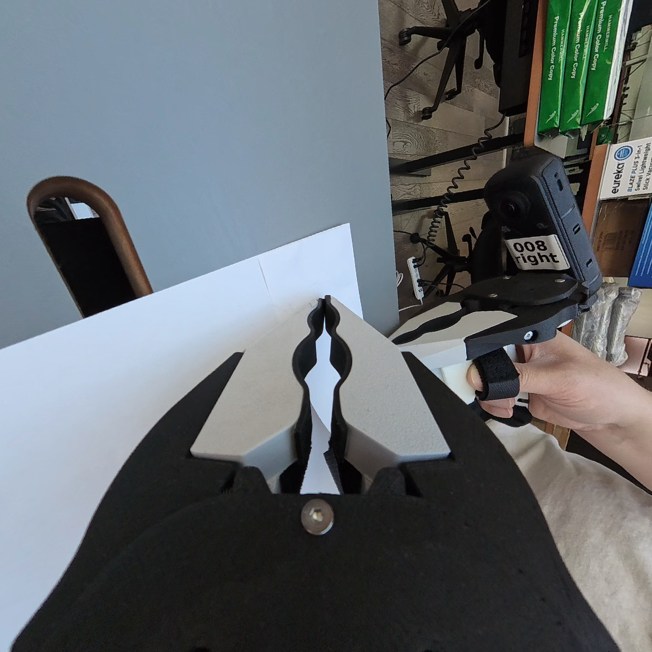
Looking at this photo, is the spot at [430, 43] or the spot at [475, 33] farther from where the picture was taken? spot at [475, 33]
Would you say the spot at [254, 0] lies more than 3 in from where the camera is? True or false? True
From this vantage point, how far off is the spot at [503, 568] (inches)? 1.7
Now determine: the spot at [232, 176] or the spot at [482, 368], which is farther from the camera? spot at [482, 368]
